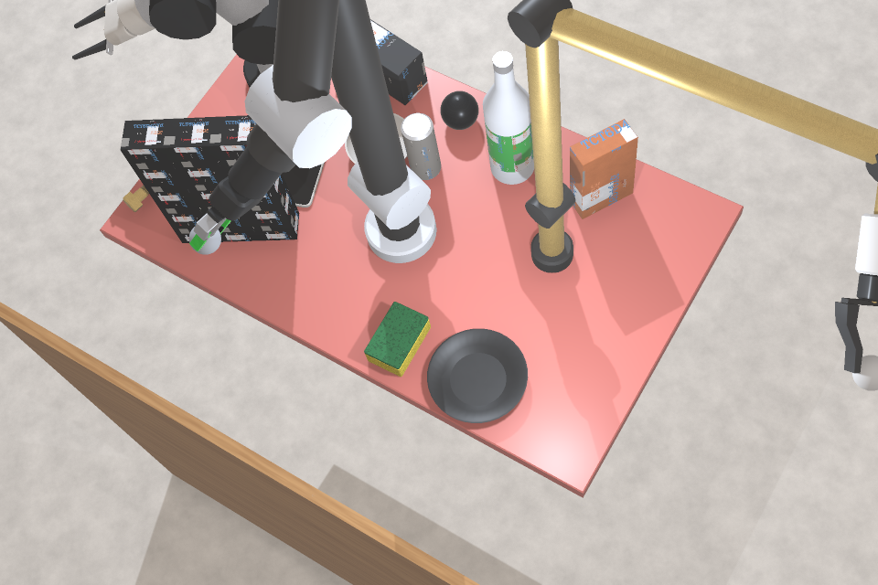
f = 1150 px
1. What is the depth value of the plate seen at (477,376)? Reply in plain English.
1.81 metres.
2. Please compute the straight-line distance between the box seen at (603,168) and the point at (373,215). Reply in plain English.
My estimate is 0.39 metres.
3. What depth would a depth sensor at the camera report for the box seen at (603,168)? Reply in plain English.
It's 1.80 metres away.
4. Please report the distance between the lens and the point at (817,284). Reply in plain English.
Somewhere near 2.74 metres.
